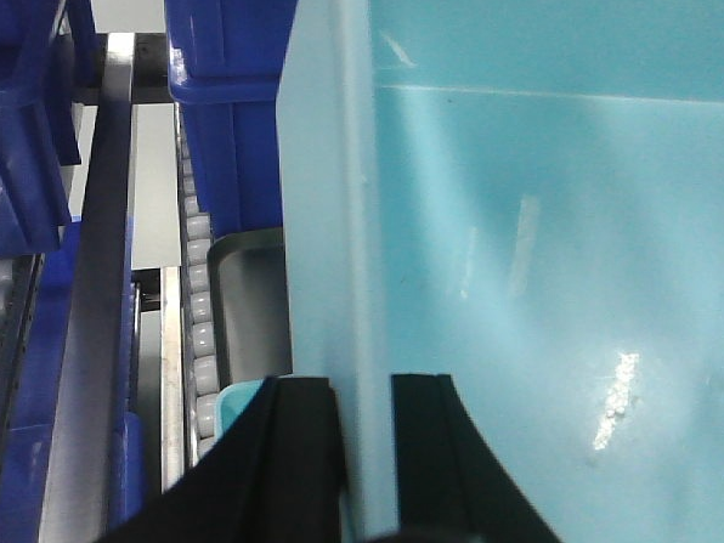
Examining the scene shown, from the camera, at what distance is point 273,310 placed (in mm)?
532

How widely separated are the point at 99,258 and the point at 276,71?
0.224 metres

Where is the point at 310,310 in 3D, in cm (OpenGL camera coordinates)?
(-1.5, -1.1, -17.3)

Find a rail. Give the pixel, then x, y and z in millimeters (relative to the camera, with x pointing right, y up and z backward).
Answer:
(95,283), at (-223, -10, -501)

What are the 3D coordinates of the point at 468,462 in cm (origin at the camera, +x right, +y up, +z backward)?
(1.5, -2.7, -8.6)

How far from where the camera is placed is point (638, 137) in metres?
0.229

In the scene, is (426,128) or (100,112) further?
(100,112)

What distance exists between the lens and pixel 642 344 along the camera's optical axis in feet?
0.720

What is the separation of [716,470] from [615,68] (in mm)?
148

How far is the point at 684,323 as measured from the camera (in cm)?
22.2

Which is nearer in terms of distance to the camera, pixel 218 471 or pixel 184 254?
pixel 218 471

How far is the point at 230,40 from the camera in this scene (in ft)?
1.529

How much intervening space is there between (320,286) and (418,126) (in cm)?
9.9

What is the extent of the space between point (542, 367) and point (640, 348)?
0.121 ft

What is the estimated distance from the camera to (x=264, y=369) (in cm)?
49.4

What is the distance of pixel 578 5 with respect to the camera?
209 mm

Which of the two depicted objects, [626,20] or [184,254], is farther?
[184,254]

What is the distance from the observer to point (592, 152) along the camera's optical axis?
0.740 ft
